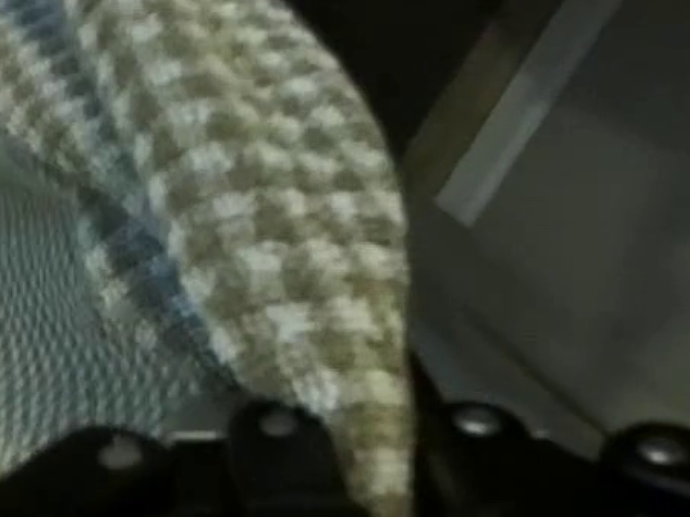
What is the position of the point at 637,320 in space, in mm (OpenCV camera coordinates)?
(315, 68, 1340)

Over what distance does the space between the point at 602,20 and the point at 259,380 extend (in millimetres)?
1484

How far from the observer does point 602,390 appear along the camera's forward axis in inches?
46.89

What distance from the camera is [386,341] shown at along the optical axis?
0.487 ft

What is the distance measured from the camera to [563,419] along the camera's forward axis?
3.800 feet

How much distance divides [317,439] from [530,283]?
128.6 centimetres

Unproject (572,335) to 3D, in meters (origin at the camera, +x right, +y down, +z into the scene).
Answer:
(0.237, 0.082, 1.283)

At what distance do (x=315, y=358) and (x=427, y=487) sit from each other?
2.2 cm

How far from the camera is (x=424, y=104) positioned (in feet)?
5.674

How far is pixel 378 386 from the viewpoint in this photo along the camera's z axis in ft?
0.468

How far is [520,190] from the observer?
1.530 meters

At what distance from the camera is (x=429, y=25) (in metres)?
1.665

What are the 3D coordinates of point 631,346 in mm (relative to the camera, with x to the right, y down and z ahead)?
(305, 96, 1328)

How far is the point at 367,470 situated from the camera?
13.6 centimetres

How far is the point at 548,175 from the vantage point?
151.0cm

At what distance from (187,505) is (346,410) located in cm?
2.6
